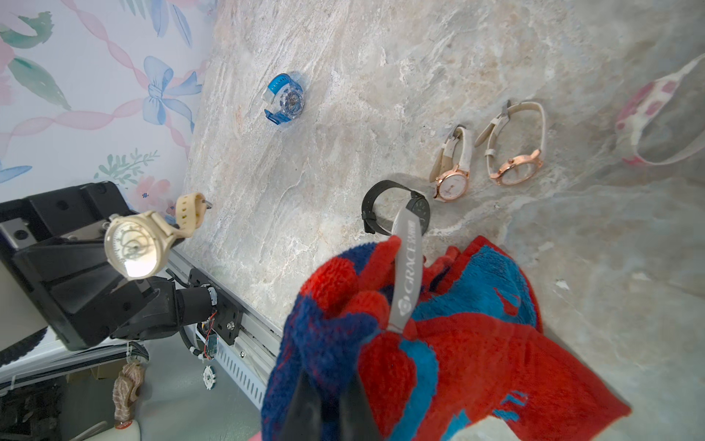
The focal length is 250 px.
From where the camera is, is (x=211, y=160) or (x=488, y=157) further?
(x=211, y=160)

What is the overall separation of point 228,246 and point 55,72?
45.7cm

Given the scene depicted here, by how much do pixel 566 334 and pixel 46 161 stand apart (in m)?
0.840

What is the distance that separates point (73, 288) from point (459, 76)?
1.173 feet

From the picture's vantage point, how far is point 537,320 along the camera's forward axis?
0.200m

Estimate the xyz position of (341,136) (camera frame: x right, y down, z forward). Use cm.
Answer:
(0.5, -11.0, 34.5)

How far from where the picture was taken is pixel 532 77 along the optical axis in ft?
0.726

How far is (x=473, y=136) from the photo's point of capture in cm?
24.7

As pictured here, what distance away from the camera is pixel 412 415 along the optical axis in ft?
0.291

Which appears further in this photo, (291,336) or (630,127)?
(630,127)

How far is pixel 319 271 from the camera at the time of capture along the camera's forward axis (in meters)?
0.085

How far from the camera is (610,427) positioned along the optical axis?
0.578 ft

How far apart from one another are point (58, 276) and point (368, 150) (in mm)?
291

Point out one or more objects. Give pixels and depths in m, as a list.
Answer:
- cream watch (132,244): 0.132 m
- black watch (384,207): 0.297 m
- blue watch (284,100): 0.369 m

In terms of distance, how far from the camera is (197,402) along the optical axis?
0.494m

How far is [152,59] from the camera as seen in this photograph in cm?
58.8

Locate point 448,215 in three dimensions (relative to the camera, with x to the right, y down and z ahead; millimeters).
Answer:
(115, -4, 254)

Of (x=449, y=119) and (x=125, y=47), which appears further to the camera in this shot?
(x=125, y=47)
